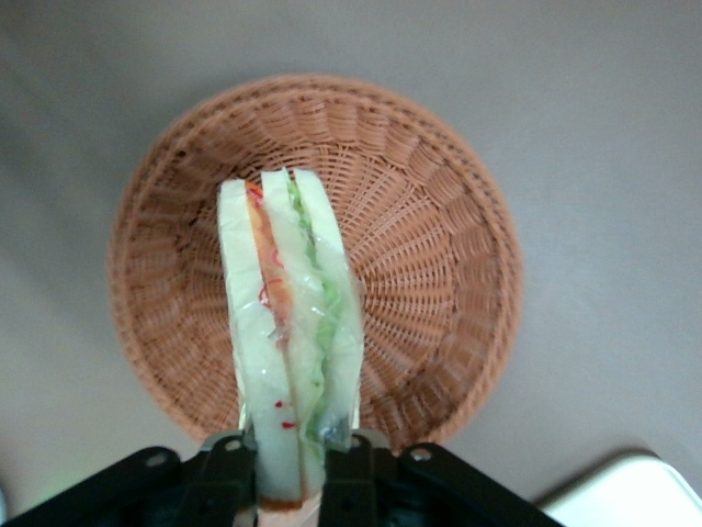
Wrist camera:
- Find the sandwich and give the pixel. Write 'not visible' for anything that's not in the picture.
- <289, 329>
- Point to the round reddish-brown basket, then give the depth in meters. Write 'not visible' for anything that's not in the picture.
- <428, 253>, 0.328 metres
